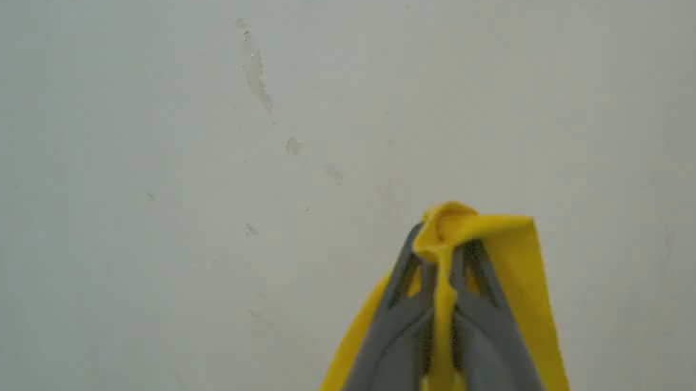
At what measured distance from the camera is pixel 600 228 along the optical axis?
0.36 meters

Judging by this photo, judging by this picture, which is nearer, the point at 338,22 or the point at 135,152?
the point at 338,22

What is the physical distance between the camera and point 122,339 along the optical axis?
0.63m

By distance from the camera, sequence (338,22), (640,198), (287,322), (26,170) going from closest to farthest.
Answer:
(640,198)
(338,22)
(287,322)
(26,170)

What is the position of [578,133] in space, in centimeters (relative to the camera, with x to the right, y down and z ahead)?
(18.8, -5.1, 35.5)

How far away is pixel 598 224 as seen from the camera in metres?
0.36

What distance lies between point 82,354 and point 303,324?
1.077 ft

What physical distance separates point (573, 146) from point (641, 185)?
6.3 cm

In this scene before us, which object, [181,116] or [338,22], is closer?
[338,22]

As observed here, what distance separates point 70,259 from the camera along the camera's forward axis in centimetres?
63.4

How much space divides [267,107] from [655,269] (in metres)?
0.38

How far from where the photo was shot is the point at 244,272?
0.53m

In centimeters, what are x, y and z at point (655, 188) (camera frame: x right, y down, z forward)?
(24.6, -0.4, 33.7)

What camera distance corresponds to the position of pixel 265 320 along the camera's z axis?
52.8 cm

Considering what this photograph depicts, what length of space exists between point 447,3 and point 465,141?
0.12 m

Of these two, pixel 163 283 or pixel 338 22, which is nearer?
pixel 338 22

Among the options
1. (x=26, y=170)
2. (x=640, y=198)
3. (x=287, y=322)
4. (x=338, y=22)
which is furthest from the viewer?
(x=26, y=170)

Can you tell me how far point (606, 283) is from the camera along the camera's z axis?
0.37m

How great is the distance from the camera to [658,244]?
34.3 cm

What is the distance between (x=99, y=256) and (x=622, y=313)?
572 millimetres

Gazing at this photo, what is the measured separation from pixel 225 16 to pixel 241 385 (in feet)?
1.29

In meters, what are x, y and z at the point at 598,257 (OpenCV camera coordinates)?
(0.211, 0.054, 0.367)

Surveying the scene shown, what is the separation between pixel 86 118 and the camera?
581 millimetres
